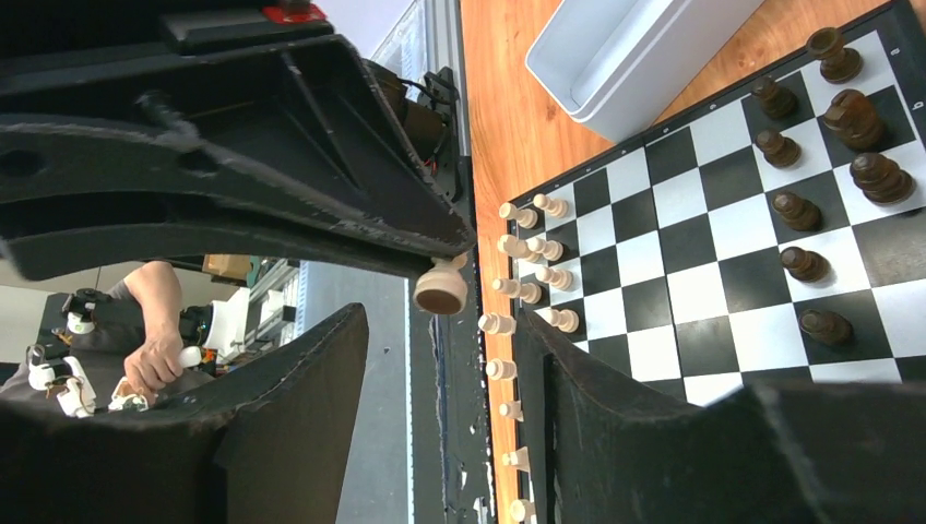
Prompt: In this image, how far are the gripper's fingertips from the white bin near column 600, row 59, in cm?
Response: around 33.5 cm

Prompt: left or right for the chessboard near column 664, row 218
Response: right

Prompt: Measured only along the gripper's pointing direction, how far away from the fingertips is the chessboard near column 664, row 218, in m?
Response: around 0.133 m

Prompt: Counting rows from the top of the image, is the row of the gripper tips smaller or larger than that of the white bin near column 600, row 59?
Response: larger

